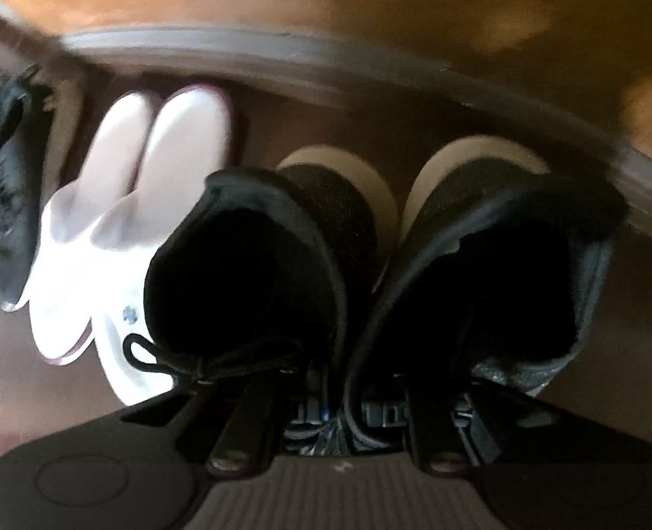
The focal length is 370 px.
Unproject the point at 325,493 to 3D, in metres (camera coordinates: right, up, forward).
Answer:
(0.000, -0.037, 0.051)

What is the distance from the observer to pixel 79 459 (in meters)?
0.051

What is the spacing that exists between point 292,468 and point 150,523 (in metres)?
0.027

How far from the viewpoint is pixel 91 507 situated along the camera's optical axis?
0.040 metres

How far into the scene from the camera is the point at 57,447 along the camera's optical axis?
0.053 m

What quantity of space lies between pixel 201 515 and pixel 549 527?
2.07 inches

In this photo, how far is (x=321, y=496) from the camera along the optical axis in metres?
0.051

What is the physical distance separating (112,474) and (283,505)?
1.24 inches

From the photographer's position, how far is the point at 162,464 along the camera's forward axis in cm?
5.5

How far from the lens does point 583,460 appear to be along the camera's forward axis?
49 mm

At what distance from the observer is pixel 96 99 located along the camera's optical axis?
0.434m

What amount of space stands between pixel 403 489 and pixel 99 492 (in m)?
0.051

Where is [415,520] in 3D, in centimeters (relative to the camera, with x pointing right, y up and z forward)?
(1.3, -3.8, 4.4)

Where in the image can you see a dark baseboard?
(287, 59)

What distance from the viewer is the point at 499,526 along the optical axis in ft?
0.129
